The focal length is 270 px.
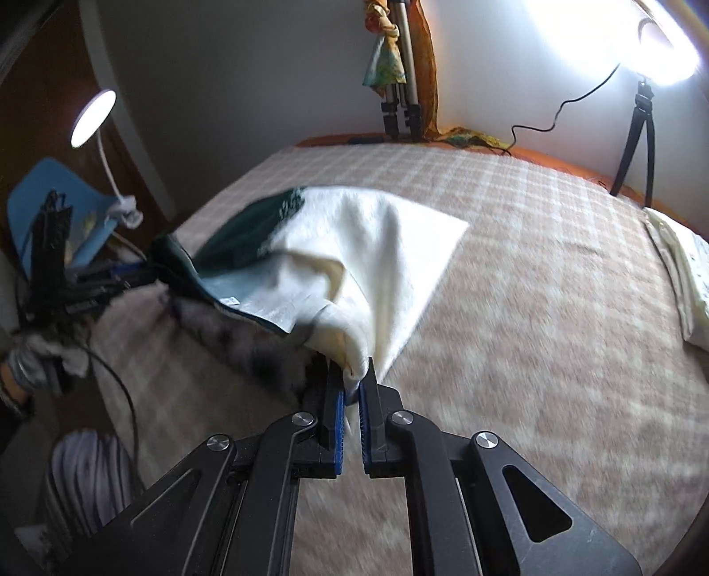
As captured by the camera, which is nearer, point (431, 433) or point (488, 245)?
point (431, 433)

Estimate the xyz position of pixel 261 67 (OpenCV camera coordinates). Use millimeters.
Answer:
(-223, -586, 503)

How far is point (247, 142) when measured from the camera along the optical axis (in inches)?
29.39

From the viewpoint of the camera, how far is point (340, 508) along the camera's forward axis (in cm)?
12.0

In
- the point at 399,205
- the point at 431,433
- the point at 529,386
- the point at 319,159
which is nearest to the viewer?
the point at 431,433

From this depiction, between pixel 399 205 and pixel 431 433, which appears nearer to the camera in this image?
pixel 431 433

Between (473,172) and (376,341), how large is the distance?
282mm

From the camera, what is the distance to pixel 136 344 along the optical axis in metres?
0.249

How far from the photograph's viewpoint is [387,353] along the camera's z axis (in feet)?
0.584

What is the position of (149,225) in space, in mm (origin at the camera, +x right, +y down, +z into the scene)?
(-1128, -394, 1238)

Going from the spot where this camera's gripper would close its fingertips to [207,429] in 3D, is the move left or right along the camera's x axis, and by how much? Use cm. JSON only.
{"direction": "left", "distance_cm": 10.5}

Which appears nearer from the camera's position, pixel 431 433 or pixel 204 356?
pixel 431 433

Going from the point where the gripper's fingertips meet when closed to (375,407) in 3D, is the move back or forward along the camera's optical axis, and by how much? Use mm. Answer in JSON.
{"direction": "back", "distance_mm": 45}

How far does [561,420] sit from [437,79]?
525mm

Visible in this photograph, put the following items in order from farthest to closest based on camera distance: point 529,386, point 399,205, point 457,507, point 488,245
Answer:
point 399,205, point 488,245, point 529,386, point 457,507

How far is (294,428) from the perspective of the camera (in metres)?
0.073

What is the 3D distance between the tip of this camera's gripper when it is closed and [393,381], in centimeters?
5.0

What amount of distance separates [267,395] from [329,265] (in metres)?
0.107

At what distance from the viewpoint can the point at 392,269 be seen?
0.215m

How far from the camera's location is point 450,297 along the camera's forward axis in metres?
0.198

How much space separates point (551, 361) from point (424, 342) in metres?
0.095

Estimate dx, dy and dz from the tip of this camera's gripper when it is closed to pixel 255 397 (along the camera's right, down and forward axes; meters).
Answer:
(-0.067, 0.037, 0.049)

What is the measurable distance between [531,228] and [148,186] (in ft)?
5.532

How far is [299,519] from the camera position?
0.386ft

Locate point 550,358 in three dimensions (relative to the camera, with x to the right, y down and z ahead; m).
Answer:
(0.140, 0.044, 0.148)

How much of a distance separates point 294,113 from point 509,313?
0.684m

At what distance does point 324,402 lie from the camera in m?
0.086
